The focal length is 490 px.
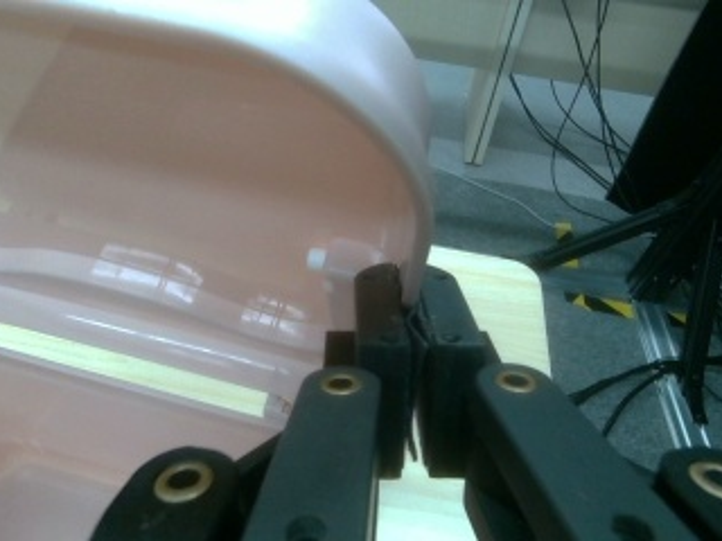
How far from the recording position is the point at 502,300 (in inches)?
15.86

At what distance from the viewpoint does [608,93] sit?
1454 mm

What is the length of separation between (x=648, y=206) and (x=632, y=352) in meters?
0.370

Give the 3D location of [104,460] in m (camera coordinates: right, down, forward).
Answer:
(-0.140, 0.104, 0.264)

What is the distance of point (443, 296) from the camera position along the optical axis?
0.095 meters

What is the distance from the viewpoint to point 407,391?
0.257ft

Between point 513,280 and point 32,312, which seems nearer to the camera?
point 32,312

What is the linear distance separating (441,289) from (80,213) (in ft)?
0.494

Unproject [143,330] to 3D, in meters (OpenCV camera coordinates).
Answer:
(-0.081, 0.022, 0.180)

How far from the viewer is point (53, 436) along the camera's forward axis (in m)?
0.255

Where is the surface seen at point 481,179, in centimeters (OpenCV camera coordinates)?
(37.3, -28.3, 152.3)

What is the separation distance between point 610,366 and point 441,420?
3.847 ft

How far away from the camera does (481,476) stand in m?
0.072

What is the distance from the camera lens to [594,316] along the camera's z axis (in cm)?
119.3

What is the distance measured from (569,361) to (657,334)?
251mm

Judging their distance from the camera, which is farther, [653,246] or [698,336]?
[653,246]

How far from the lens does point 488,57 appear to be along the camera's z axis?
54.77 inches

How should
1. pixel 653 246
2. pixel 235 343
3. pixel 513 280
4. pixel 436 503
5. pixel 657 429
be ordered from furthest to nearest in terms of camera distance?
pixel 653 246 > pixel 657 429 > pixel 513 280 > pixel 436 503 > pixel 235 343

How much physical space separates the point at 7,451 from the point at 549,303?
114.5 centimetres

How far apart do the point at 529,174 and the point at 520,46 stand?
1.286 feet

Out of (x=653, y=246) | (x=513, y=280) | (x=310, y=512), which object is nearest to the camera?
(x=310, y=512)

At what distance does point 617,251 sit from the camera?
4.405 feet

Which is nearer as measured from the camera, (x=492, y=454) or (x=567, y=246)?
(x=492, y=454)
